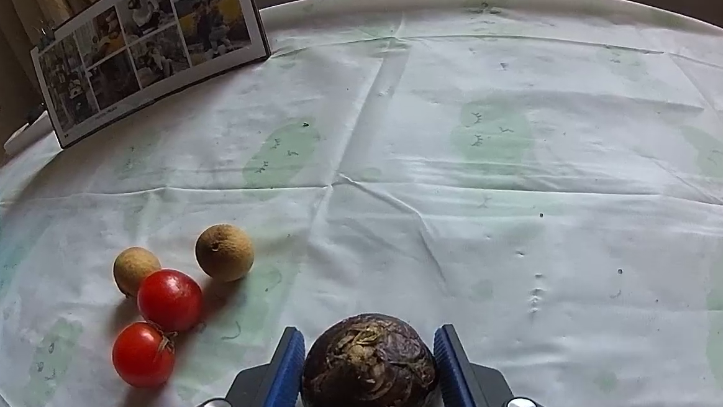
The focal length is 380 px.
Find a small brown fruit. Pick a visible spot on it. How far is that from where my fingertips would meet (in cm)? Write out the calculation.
Where the fingertips would meet: at (372, 342), depth: about 12.9 cm
Small brown fruit: at (225, 253), depth: about 15.2 cm
Forward = object depth - fingertip depth = 15.2 - 12.9 = 2.3 cm
Right of the fingertips: about -6.1 cm
Down from the fingertips: about -3.0 cm
Total distance = sqrt(forward^2 + right^2 + down^2) = sqrt(2.3^2 + (-6.1)^2 + (-3.0)^2) = 7.2 cm
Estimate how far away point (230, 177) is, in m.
0.218
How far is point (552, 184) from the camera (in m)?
0.164
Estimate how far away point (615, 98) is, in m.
0.200
